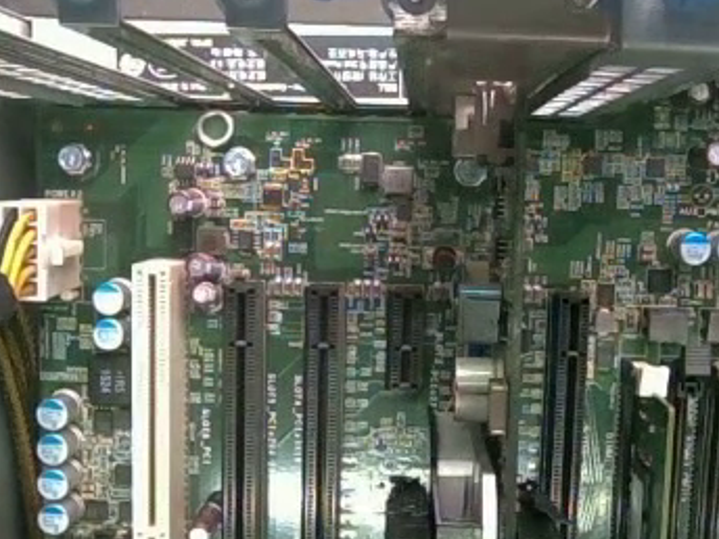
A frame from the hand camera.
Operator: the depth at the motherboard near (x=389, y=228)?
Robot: 209mm
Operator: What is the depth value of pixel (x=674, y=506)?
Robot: 208mm
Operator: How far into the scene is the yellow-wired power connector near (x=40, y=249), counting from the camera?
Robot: 192mm
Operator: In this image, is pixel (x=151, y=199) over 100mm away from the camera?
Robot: yep
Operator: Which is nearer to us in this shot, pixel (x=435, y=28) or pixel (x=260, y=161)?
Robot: pixel (x=435, y=28)
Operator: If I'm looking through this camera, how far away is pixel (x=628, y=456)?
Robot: 207mm
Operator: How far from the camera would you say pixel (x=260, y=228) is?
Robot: 212mm
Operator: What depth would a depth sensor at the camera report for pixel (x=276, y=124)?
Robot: 209mm
